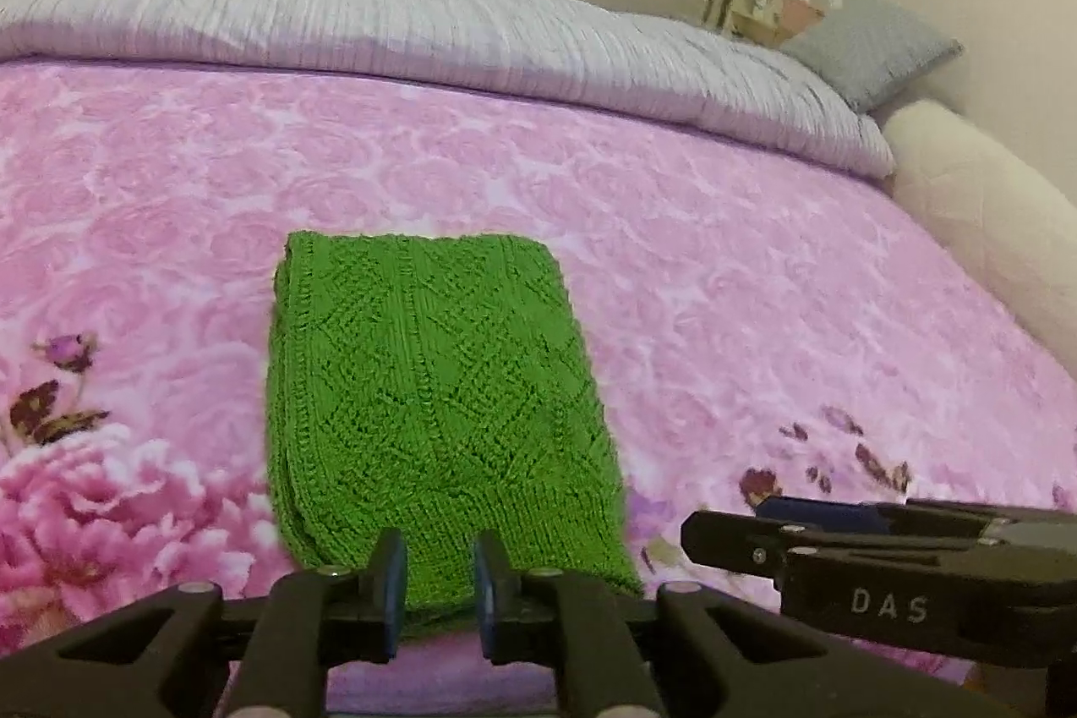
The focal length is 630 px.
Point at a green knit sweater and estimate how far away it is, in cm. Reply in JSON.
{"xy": [435, 405], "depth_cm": 32.5}
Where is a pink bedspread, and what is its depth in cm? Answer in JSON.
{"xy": [22, 397], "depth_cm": 32.9}
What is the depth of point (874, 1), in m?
1.135
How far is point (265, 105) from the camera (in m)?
0.784
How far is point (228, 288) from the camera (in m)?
0.462
